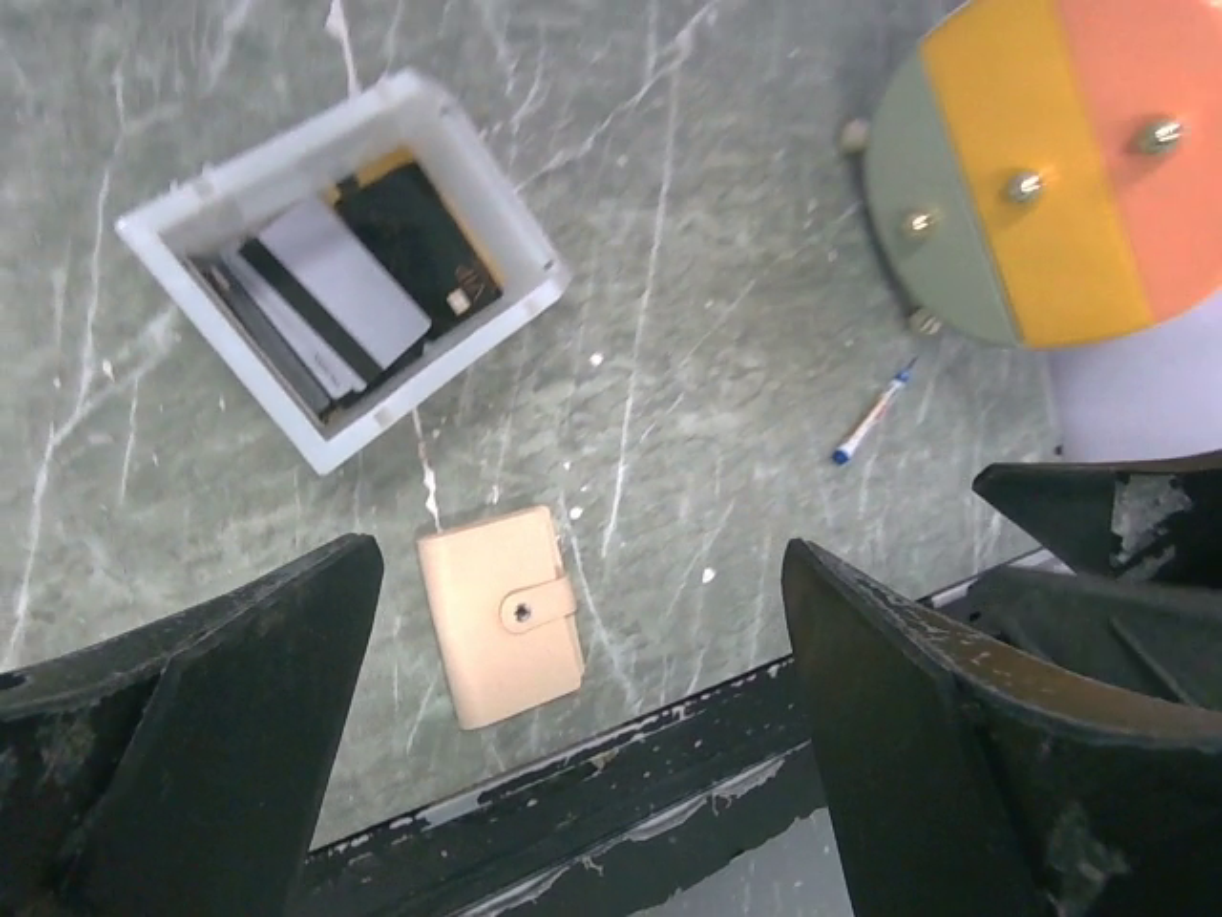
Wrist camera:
For the card holder at (x=503, y=602) to get to the white rectangular plastic tray at (x=201, y=214), it must be dragged across the image to the left.
The vertical direction in the picture that takes the white rectangular plastic tray at (x=201, y=214) to the card holder at (x=503, y=602) is down.
